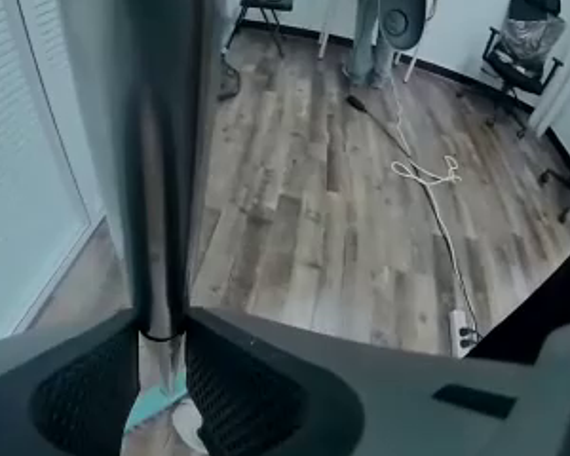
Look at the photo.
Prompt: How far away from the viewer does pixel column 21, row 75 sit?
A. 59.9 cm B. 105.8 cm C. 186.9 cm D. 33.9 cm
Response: D

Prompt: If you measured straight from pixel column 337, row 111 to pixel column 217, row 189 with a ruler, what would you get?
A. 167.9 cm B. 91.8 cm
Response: B

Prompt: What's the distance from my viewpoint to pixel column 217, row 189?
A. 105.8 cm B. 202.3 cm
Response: A

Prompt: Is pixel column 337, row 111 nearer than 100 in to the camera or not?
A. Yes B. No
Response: A

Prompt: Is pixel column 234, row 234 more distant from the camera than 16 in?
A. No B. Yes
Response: B

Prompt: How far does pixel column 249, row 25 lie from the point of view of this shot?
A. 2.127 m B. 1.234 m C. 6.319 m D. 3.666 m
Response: A

